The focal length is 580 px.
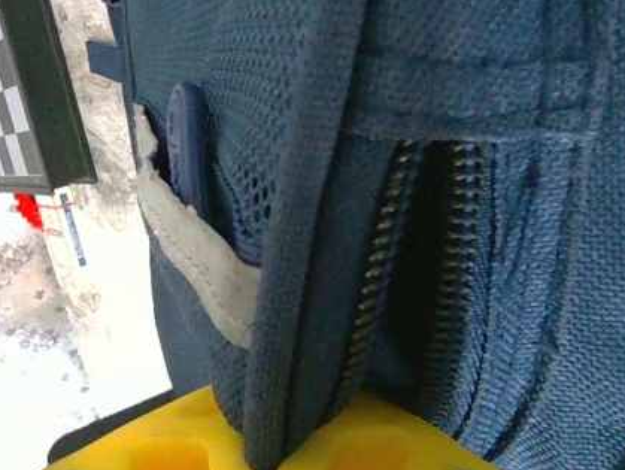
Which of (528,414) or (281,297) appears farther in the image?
(528,414)

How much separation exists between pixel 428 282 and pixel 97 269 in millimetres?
553

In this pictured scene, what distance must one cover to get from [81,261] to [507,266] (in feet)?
1.863

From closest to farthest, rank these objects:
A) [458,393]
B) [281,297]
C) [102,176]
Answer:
[281,297] < [458,393] < [102,176]

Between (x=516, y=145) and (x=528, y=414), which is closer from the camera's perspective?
(x=516, y=145)

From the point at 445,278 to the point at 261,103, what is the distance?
0.100 ft

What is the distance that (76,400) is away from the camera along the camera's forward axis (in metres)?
0.765

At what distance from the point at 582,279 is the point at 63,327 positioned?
0.769 metres

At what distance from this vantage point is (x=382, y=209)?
0.064m

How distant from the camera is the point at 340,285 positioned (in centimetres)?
6.5

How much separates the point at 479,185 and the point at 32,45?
49.2 centimetres

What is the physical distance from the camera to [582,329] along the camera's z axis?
0.252 ft

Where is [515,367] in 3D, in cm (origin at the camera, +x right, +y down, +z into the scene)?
(2.7, 1.7, 8.1)

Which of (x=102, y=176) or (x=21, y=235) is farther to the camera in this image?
(x=21, y=235)

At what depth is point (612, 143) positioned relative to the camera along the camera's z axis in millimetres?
65

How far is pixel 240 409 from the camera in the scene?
0.235ft

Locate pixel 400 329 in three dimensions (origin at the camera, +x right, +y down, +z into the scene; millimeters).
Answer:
(11, 12, 79)

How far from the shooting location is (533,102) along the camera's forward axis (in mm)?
62

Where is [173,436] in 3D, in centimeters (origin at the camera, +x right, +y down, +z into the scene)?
(-1.7, 2.5, 7.4)

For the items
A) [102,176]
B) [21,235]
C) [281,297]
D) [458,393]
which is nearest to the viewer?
[281,297]

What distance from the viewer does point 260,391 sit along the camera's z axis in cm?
6.6

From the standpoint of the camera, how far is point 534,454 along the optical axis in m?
0.089
